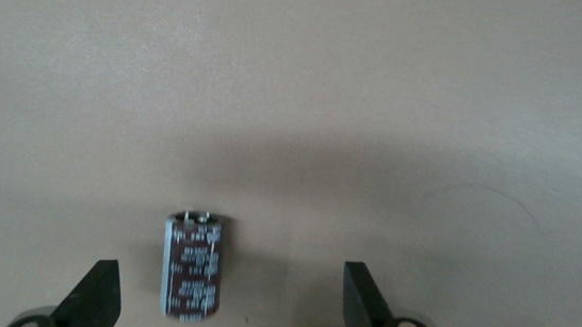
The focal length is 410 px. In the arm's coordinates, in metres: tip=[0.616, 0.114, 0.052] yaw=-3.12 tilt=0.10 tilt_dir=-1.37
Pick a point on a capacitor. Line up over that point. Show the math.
Capacitor: pixel (193, 241)
Going straight down, the gripper lands at: (240, 249)
Offset right in the image ≈ -0.021 m
Offset up in the image ≈ 0.011 m
Image right, in the arm's axes = (cos(yaw), sin(yaw)) = (cos(-3.12), sin(-3.12)) = (-1.000, -0.022)
Image up, in the arm's axes = (-sin(yaw), cos(yaw)) = (0.022, -1.000)
Move = offset right · image right + offset up · image up = -0.021 · (-1.000, -0.022) + 0.011 · (0.022, -1.000) = (0.021, -0.011) m
New position = tip + move = (0.616, 0.114) + (0.021, -0.011) = (0.637, 0.103) m
Length of the move = √(0.021² + (-0.011)²) = 0.024 m
Lined up before moving (within 0.02 m)? 0.024 ≥ 0.02, so no
